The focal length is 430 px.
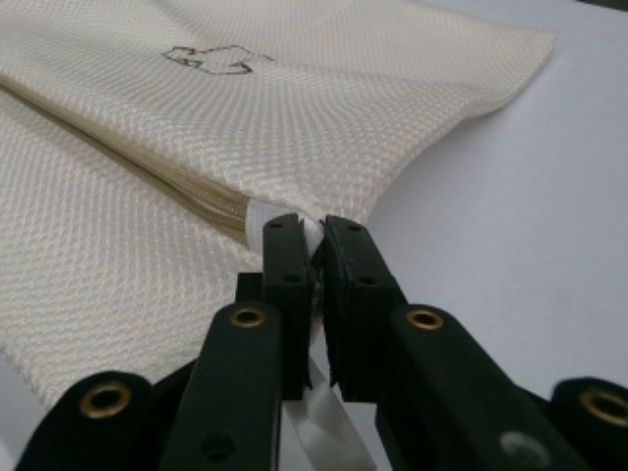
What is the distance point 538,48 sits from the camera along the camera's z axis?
11.79 inches

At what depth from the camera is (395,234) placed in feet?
0.627

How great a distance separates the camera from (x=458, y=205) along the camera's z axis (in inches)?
8.08

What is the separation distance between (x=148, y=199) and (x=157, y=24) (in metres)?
0.200

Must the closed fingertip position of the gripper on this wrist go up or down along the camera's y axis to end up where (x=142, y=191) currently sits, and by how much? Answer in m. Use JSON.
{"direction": "up", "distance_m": 0.023}

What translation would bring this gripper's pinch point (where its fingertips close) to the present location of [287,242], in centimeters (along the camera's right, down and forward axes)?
(-0.4, -0.5, -2.0)

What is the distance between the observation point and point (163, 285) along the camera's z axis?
110mm

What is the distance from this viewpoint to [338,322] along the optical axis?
8.1cm

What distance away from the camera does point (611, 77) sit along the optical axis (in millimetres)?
284

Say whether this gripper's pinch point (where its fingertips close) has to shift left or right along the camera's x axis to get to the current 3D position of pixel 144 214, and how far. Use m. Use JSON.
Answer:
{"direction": "left", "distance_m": 0.055}

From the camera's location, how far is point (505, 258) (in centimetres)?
18.8

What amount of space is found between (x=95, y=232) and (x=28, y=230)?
0.97 inches

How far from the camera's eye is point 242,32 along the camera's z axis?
0.954ft

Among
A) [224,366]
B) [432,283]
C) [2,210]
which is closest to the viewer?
[224,366]

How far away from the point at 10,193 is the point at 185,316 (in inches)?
4.08

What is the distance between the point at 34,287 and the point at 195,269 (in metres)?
0.047

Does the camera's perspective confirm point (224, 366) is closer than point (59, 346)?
Yes

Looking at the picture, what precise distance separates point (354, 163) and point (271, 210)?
42 mm

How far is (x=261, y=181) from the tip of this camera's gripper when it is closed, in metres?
0.028

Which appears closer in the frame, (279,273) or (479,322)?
(279,273)

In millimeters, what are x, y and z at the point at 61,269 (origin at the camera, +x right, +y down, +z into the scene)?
(-74, 10, 118)

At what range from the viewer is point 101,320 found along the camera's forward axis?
0.102 m

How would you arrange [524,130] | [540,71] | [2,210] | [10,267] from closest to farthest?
1. [10,267]
2. [2,210]
3. [524,130]
4. [540,71]

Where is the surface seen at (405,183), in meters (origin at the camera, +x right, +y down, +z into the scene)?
(0.044, -0.025, 0.211)

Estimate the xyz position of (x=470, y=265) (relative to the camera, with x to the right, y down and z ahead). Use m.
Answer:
(0.064, 0.013, 0.184)

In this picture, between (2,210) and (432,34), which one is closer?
(2,210)

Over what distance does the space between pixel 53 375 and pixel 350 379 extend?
6.7 cm
